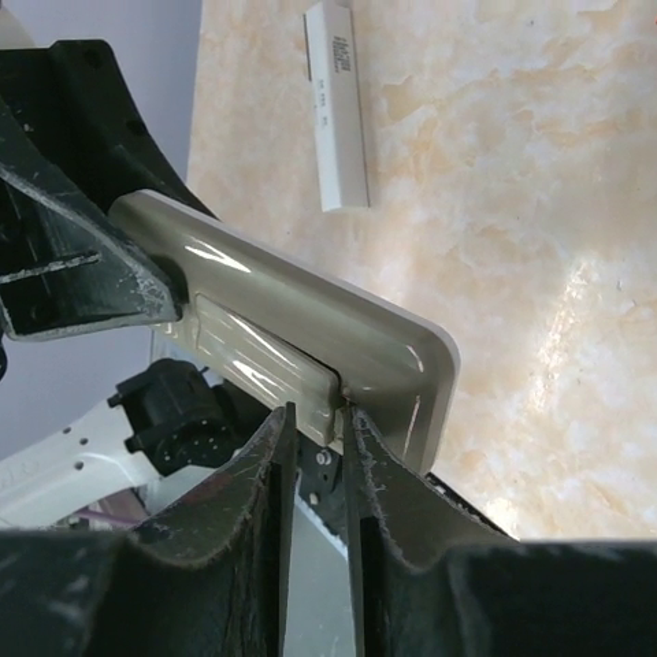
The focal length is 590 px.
Operator: What is the position of the slim white bar expressed in the camera frame? Axes: x right, y down, z forward. Answer in cm.
Robot: (0.5, -16.5, 43.9)
